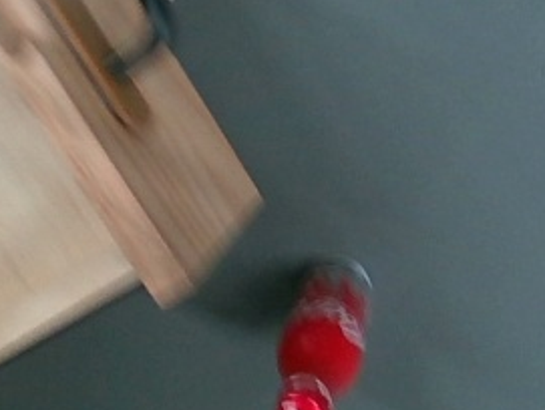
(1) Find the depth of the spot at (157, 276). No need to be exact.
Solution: 23 centimetres.
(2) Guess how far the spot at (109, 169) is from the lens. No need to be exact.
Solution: 22 centimetres.
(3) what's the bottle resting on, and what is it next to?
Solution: It's on the grey surface, next to the corner of the wooden object.
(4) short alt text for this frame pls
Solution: Blurry wooden object and bottle on a plain surface
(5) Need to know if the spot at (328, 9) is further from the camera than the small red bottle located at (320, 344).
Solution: Yes.
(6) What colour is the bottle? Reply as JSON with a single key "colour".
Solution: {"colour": "red"}
